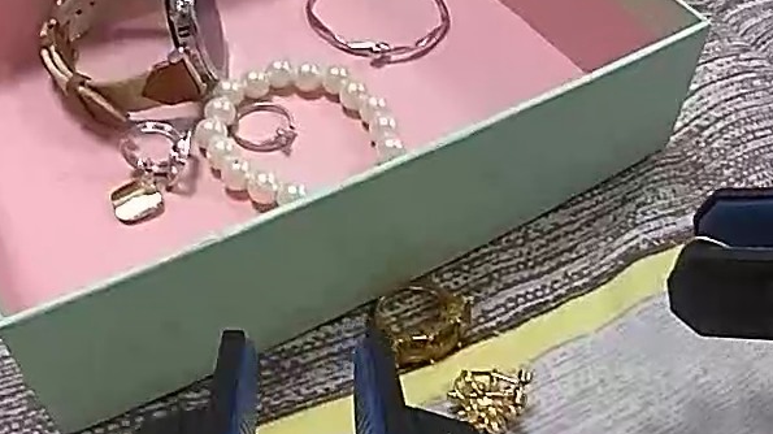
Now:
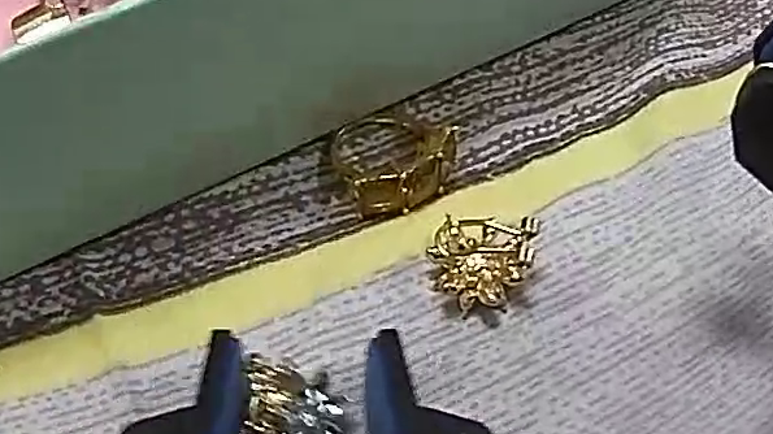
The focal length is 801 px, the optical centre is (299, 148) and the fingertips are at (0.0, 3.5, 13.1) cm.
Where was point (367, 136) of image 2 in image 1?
[402, 301]
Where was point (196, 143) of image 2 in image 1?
[276, 314]
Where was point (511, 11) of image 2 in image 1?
[516, 201]
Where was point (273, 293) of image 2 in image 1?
[332, 425]
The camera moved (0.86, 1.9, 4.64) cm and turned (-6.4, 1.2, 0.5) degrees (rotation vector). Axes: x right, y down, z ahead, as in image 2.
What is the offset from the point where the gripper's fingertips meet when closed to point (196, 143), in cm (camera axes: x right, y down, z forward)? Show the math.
Same point in image 1: (276, 314)
Lens distortion: small
With the camera's turn undone = (276, 314) rotated by (6.4, -1.2, -0.5) degrees = (261, 223)
Parallax in y = 223 - 143 = 80 px
Pixels from centre = 223 - 148 = 75 px
Depth = (focal length * move down - pixels from centre * move ahead) / parallax = (801 * 1.9 - 75 * 4.64) / 80 = (1521.9 - 348) / 80 = 1173.9 / 80 = 14.7 cm
Right of the camera = (x - centre x) * depth / focal length = (196 - 299) * 14.7 / 801 = -1.9 cm
Down from the camera = (y - centre y) * depth / focal length = (143 - 148) * 14.7 / 801 = -0.1 cm
From the fingertips = (right, down, depth) - fingertips = (-1.9, -0.1, 14.7) - (0.0, 3.5, 13.1) = (-1.9, -3.6, 1.6) cm
Would closing now pinch that exact spot? no
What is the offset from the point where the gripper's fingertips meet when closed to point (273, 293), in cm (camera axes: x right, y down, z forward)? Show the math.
Same point in image 1: (332, 425)
Lens distortion: small
With the camera's turn undone = (332, 425) rotated by (6.4, -1.2, -0.5) degrees = (316, 328)
Parallax in x = 316 - 273 = 43 px
Pixels from centre = 316 - 299 = 17 px
Depth = (focal length * move right - pixels from centre * move ahead) / parallax = (801 * 0.86 - 17 * 4.64) / 43 = (688.86 - 78.88) / 43 = 609.98 / 43 = 14.2 cm
Right of the camera = (x - centre x) * depth / focal length = (273 - 299) * 14.2 / 801 = -0.5 cm
Down from the camera = (y - centre y) * depth / focal length = (293 - 148) * 14.2 / 801 = 2.6 cm
From the fingertips = (right, down, depth) - fingertips = (-0.5, 2.6, 14.2) - (0.0, 3.5, 13.1) = (-0.5, -0.9, 1.1) cm
Would closing now pinch that exact spot? maybe
